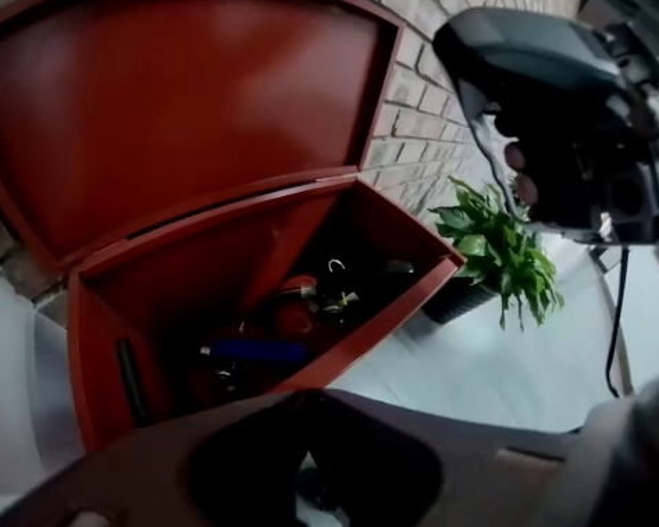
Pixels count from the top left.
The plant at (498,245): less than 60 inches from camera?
yes
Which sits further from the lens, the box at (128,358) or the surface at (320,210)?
the surface at (320,210)
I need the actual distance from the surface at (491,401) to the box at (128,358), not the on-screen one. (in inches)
52.8 inches
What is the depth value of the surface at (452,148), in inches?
24.0 inches
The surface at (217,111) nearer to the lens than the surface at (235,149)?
yes
